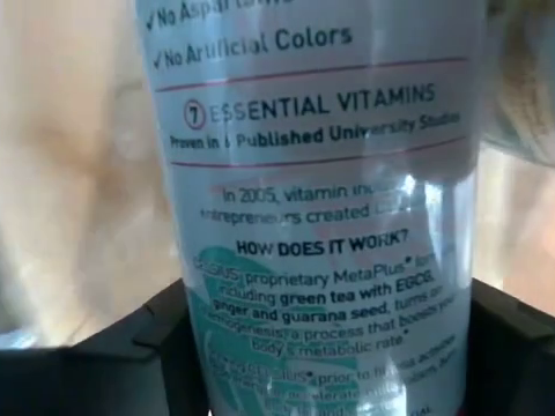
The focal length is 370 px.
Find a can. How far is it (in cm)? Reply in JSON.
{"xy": [316, 91], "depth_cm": 5.3}
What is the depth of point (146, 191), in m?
0.129
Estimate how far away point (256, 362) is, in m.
0.063
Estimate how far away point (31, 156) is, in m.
0.125
